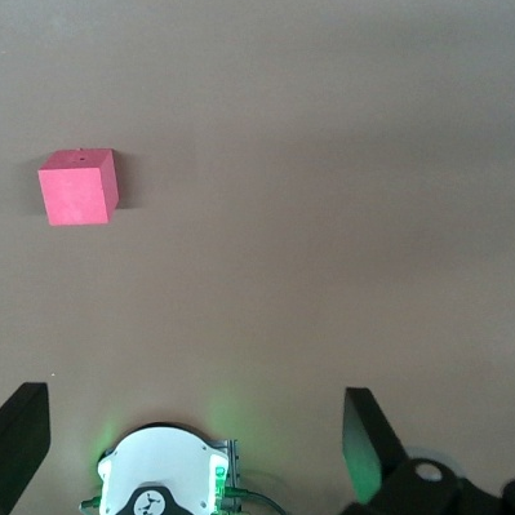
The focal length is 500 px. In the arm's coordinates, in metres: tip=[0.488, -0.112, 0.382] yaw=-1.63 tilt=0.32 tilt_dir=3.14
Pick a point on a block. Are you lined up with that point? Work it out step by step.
Block: pixel (79, 189)
Going straight down, the gripper lands at: (210, 136)
Error right in the picture ≈ -0.127 m
Error up in the picture ≈ -0.035 m
Picture right, in the arm's axes = (cos(yaw), sin(yaw)) = (cos(-1.63), sin(-1.63)) = (-0.059, -0.998)
Picture up, in the arm's axes = (-sin(yaw), cos(yaw)) = (0.998, -0.059)
Move = error right × picture right + error up × picture up = -0.127 × (-0.059, -0.998) + (-0.035) × (0.998, -0.059) = (-0.027, 0.129) m
New position = tip + move = (0.488, -0.112) + (-0.027, 0.129) = (0.461, 0.017) m
Length of the move = √((-0.027)² + 0.129²) = 0.132 m
Lined up (within 0.02 m)? 0.132 ≥ 0.02, so no
